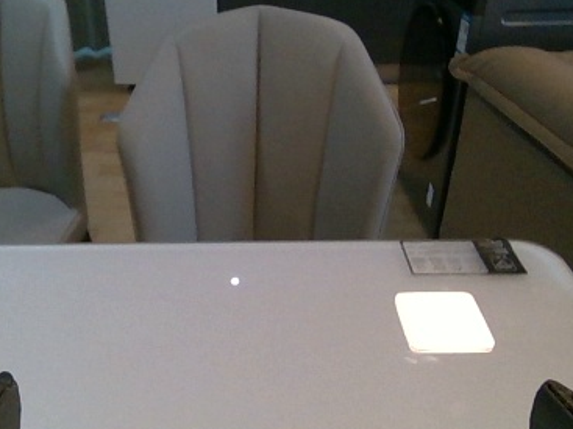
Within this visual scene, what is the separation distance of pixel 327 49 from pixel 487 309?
1.718ft

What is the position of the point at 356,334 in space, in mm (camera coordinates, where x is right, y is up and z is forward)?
(73, -127, 657)

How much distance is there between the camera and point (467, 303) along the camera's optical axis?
714 millimetres

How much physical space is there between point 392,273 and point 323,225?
359 millimetres

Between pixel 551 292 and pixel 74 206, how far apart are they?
3.509 ft

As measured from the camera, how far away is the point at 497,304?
2.349 feet

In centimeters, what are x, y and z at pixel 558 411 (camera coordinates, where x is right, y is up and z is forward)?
(4.1, -3.0, 9.7)

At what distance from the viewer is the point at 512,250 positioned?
0.81 m

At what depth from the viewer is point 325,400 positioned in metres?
0.57

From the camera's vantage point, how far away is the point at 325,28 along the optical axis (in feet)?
3.41

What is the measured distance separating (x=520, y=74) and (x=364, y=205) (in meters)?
0.74

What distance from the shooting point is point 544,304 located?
0.72m

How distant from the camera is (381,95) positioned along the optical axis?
3.420 ft

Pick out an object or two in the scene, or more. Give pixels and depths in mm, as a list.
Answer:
- small label [461,256]: 799 mm

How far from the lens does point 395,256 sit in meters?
0.80
